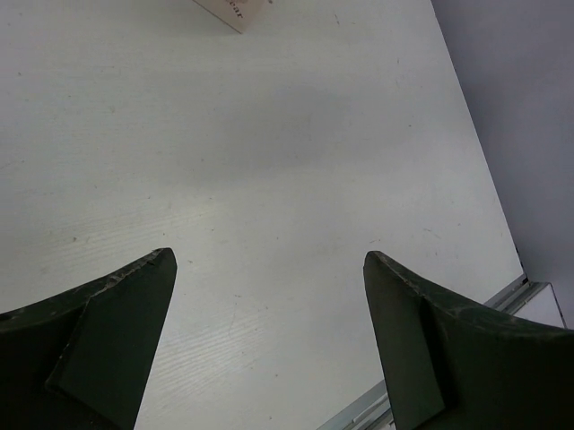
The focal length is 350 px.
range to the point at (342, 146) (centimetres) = 44.6
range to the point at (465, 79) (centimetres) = 67.2
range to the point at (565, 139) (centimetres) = 57.8
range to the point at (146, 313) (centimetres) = 12.0
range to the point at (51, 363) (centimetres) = 7.2
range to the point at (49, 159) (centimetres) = 27.2
